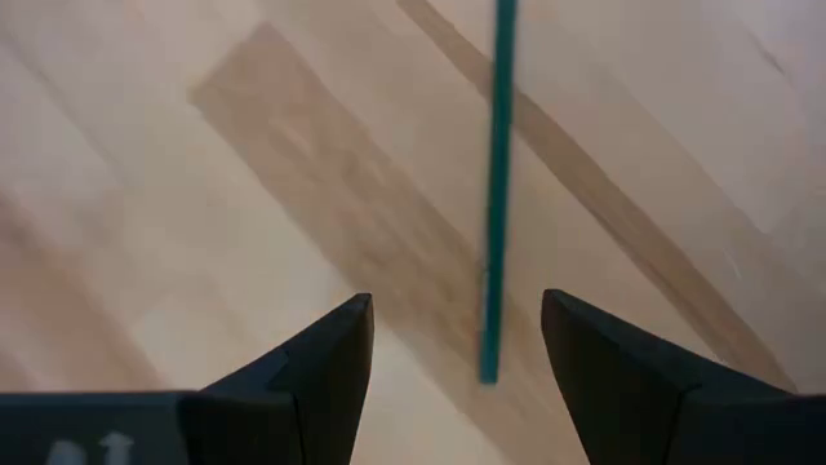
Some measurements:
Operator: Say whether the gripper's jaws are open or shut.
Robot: Open
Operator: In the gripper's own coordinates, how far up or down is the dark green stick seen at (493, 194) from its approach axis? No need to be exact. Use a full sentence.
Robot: The gripper's vertical error to the dark green stick seen at (493, 194), expressed in its own frame, is 14 millimeters up.
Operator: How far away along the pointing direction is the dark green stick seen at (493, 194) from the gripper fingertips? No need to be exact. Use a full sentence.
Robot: Measured along the approach axis, the fingertips are short of the dark green stick seen at (493, 194) by 67 millimeters.
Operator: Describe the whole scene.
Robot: A thin dark green stick runs from the top edge of the view down to the space between two black gripper jaws. Behind it is a pale wooden surface with darker brown strips running diagonally. The picture is somewhat blurry.
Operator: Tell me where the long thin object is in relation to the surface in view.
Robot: The dark green stick is on the wooden surface.
